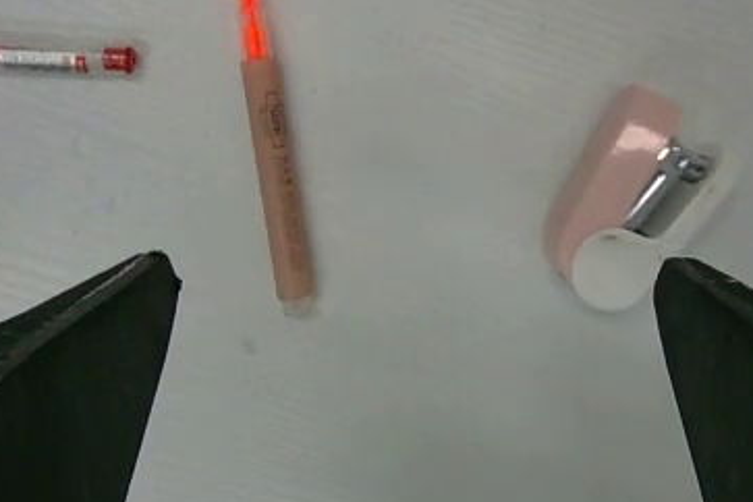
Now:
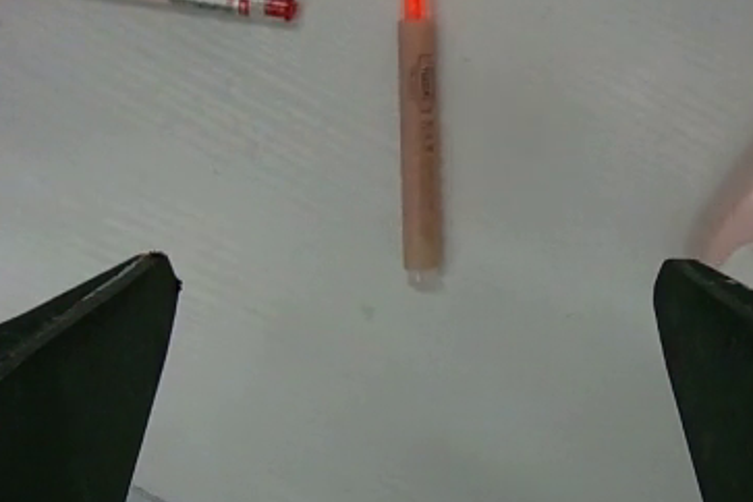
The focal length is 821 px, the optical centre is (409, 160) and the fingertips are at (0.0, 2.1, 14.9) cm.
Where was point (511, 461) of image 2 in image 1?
[408, 465]
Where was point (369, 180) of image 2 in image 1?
[233, 219]
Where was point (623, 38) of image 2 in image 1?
[460, 52]
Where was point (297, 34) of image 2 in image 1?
[140, 84]
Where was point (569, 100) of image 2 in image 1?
[417, 117]
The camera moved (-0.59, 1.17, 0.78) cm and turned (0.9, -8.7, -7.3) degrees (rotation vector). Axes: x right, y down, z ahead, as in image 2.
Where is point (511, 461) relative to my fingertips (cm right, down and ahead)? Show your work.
In image 1: (408, 465)
Lens distortion: small
Without the rotation = (408, 465) rotated by (-0.9, 8.7, 7.3) degrees = (493, 488)
Disparity in y = 488 - 461 = 27 px
Pixels from centre = 488 - 160 = 328 px
Depth = (focal length · move down - pixels from centre · move ahead) / disparity = (821 · 1.17 - 328 · 0.78) / 27 = (960.57 - 255.84) / 27 = 704.73 / 27 = 26.1 cm
Right of the camera = (x - centre x) · depth / focal length = (511 - 409) · 26.1 / 821 = 3.2 cm
Down from the camera = (y - centre y) · depth / focal length = (461 - 160) · 26.1 / 821 = 9.6 cm
From the fingertips = (right, down, depth) - fingertips = (3.2, 9.6, 26.1) - (0.0, 2.1, 14.9) = (3.2, 7.5, 11.2) cm
Between the fingers? no
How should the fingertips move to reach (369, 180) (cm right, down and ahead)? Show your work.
In image 1: (233, 219)
Lens distortion: small
Without the rotation = (233, 219) rotated by (-0.9, 8.7, 7.3) degrees = (353, 216)
Disparity in y = 216 - 180 = 36 px
Pixels from centre = 216 - 160 = 56 px
Depth = (focal length · move down - pixels from centre · move ahead) / disparity = (821 · 1.17 - 56 · 0.78) / 36 = (960.57 - 43.68) / 36 = 916.89 / 36 = 25.5 cm
Right of the camera = (x - centre x) · depth / focal length = (369 - 409) · 25.5 / 821 = -1.2 cm
Down from the camera = (y - centre y) · depth / focal length = (180 - 160) · 25.5 / 821 = 0.6 cm
From the fingertips = (right, down, depth) - fingertips = (-1.2, 0.6, 25.5) - (0.0, 2.1, 14.9) = (-1.2, -1.5, 10.6) cm
Between the fingers? no
